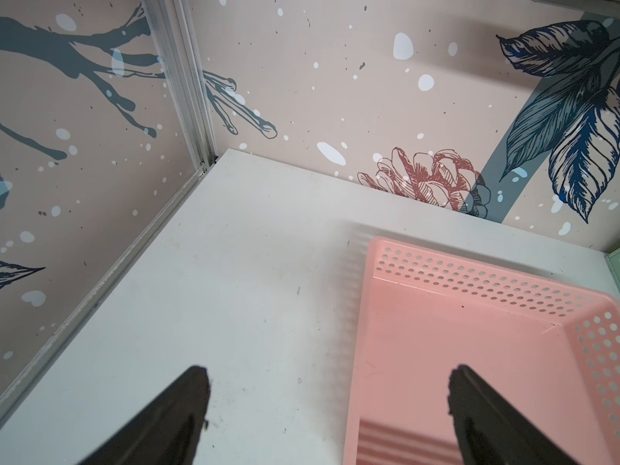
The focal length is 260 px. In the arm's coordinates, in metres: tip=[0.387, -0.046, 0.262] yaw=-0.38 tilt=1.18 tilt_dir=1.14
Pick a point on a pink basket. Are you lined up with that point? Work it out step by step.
Pink basket: at (544, 336)
Where the gripper would land if lowered vertically: (298, 434)
Error right in the picture ~ 0.355 m
Error up in the picture ~ 0.113 m
Picture right, in the arm's axes = (cos(yaw), sin(yaw)) = (cos(-0.38), sin(-0.38)) = (0.929, -0.371)
Picture up, in the arm's axes = (-sin(yaw), cos(yaw)) = (0.371, 0.929)
Move = error right * picture right + error up * picture up = 0.355 * (0.929, -0.371) + 0.113 * (0.371, 0.929) = (0.372, -0.027) m
Target = tip + move = (0.387, -0.046) + (0.372, -0.027) = (0.759, -0.073) m
Distance to move = sqrt(0.372**2 + (-0.027)**2) = 0.373 m
Lined up (within 0.02 m)? 0.373 >= 0.02, so no
